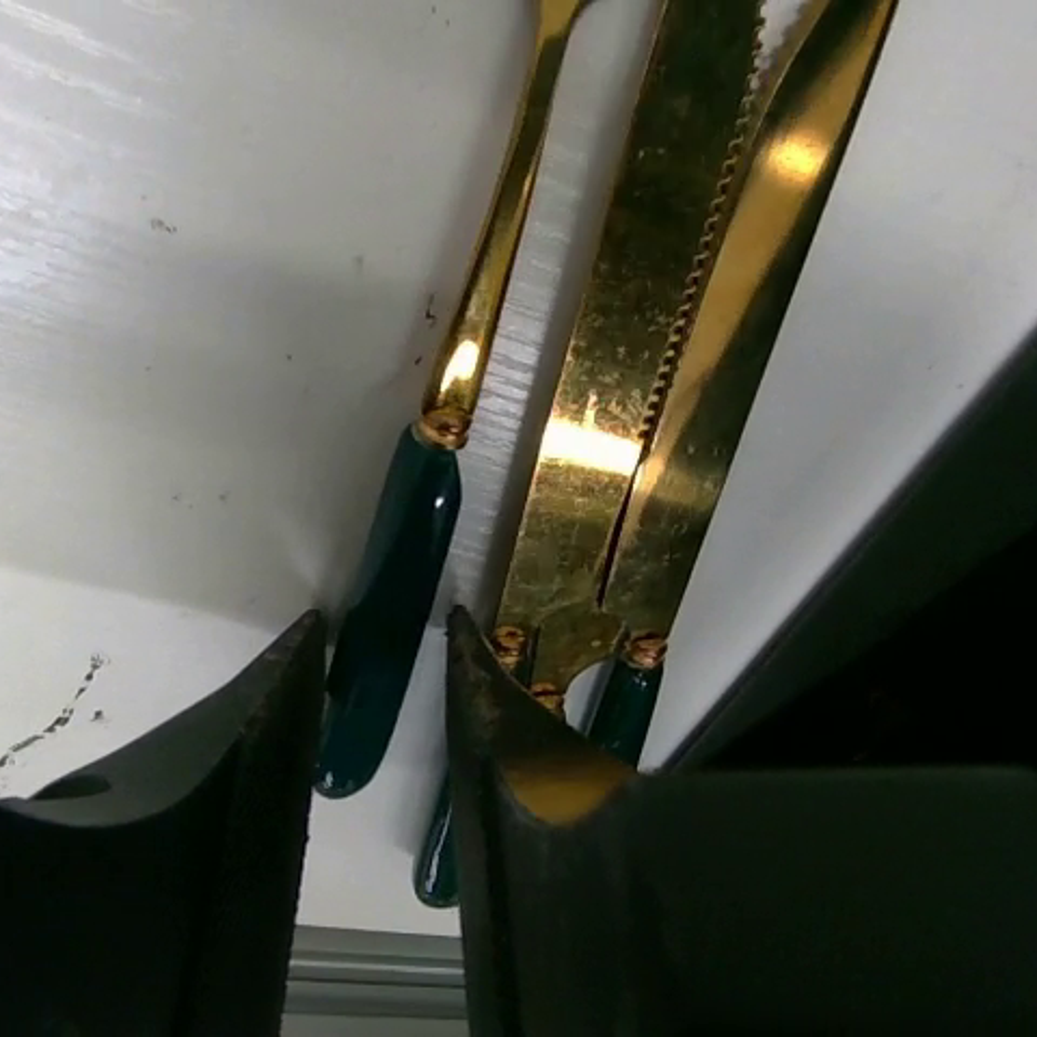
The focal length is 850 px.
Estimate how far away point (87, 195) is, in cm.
9.9
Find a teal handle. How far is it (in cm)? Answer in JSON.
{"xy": [422, 495], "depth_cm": 12.7}
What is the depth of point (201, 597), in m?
0.142
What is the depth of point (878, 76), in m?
0.099
